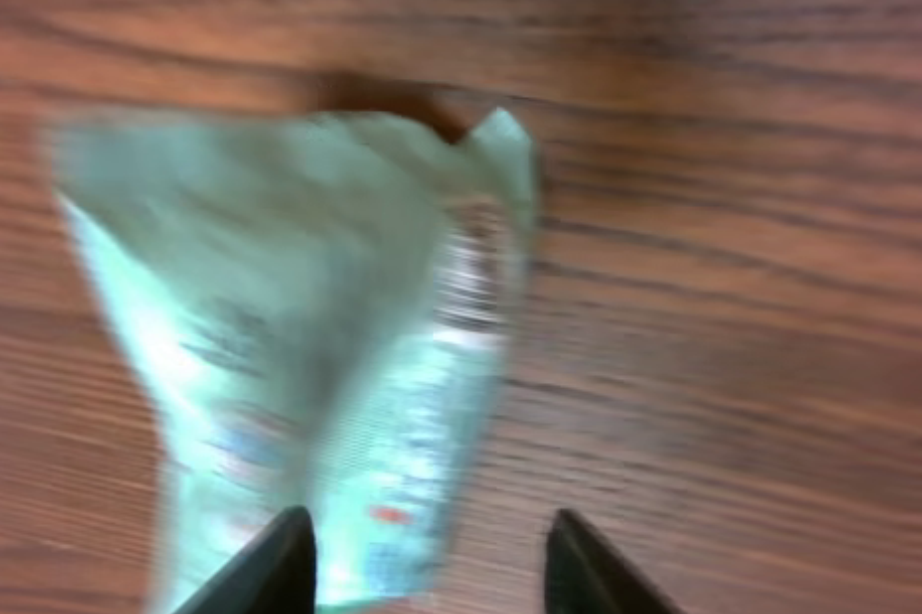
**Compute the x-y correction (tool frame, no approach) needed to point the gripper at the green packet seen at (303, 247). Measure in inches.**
left by 1.0 inches / up by 1.1 inches

